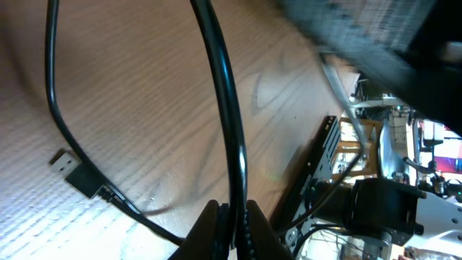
Measured end to end, the plug at x=85, y=180 is approximately 0.039 m.
